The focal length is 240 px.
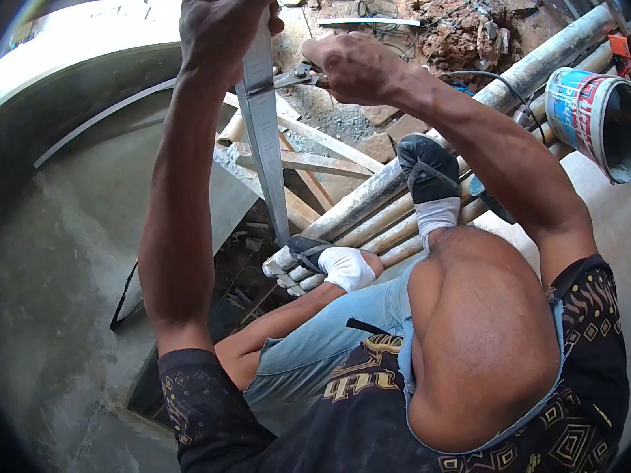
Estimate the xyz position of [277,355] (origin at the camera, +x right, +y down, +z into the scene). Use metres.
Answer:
(-0.064, 0.197, 0.363)

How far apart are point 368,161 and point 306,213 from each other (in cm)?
54.1

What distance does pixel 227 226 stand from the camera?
115.7cm

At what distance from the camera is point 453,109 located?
0.613 ft

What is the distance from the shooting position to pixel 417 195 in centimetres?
43.0

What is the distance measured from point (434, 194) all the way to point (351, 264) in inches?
9.52

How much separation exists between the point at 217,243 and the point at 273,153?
31.80 inches

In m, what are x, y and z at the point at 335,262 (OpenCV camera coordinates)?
(0.047, 0.061, 0.565)

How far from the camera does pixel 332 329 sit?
401mm

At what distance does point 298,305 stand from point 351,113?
5.584ft

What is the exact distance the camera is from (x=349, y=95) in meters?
0.24

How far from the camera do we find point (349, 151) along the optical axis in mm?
1048

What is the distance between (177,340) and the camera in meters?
0.20

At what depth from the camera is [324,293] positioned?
0.50 metres

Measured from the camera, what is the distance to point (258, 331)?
39.5 cm

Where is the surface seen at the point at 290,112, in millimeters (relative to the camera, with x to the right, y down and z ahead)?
(-217, -1027, 1823)

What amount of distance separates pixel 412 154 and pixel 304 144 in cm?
171.6

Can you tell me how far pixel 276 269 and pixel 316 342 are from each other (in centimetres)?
39.9
